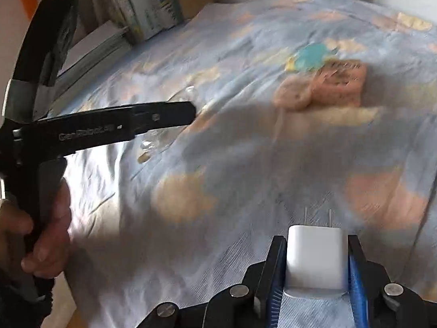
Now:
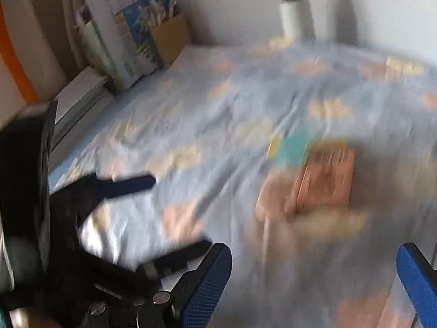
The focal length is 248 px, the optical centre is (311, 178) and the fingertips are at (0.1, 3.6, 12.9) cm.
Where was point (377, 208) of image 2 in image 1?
[387, 108]
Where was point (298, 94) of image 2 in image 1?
[316, 32]
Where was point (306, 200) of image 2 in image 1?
[321, 90]
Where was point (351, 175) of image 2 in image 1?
[363, 80]
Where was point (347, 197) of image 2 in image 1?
[359, 91]
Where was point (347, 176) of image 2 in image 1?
[360, 78]
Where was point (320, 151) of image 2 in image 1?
[336, 62]
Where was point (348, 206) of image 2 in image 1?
[360, 102]
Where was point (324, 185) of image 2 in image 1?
[338, 81]
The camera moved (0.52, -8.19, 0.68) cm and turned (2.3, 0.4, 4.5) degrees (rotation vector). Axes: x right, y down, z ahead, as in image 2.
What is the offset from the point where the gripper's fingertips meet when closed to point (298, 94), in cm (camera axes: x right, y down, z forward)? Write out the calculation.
Same point in image 1: (316, 32)
Lens distortion: too large to triangulate
Depth by eye ~ 30.3 cm
Right of the camera ~ -1.6 cm
Down from the camera ~ -10.7 cm
Offset = (right, down, depth) - fingertips = (-1.6, -10.7, 30.3) - (0.1, 3.6, 12.9) = (-1.7, -14.3, 17.4) cm
Between the fingers? no
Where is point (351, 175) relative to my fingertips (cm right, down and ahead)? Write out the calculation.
Same point in image 1: (363, 80)
Lens distortion: too large to triangulate
Depth by eye ~ 19.8 cm
Right of the camera = (x - centre x) * depth / focal length = (351 - 311) * 19.8 / 248 = 3.2 cm
Down from the camera = (y - centre y) * depth / focal length = (175 - 178) * 19.8 / 248 = -0.2 cm
Offset = (right, down, depth) - fingertips = (3.2, -0.2, 19.8) - (0.1, 3.6, 12.9) = (3.1, -3.8, 6.9) cm
Between the fingers? no
